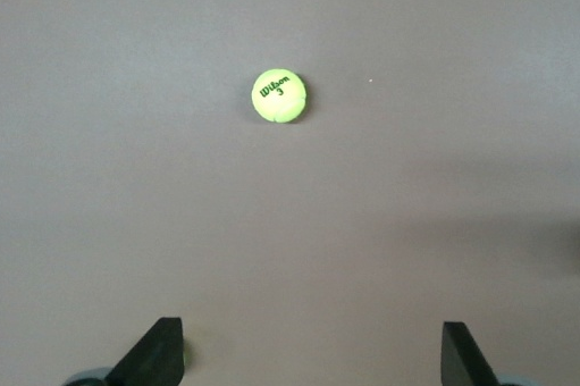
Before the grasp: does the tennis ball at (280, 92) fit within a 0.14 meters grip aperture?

Yes.

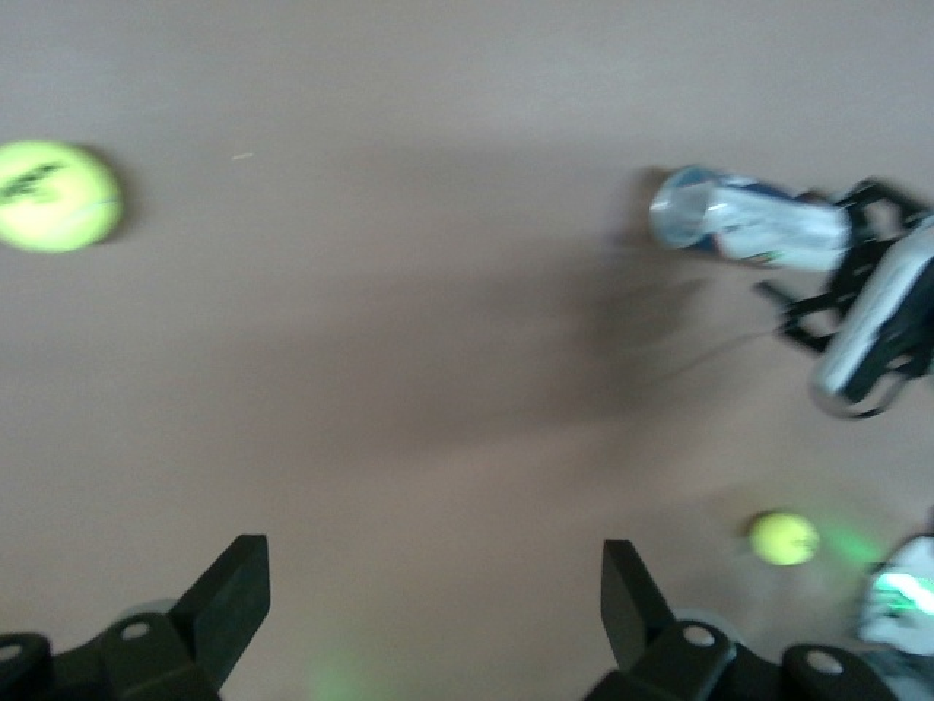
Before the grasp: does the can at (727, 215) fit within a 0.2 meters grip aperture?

Yes.

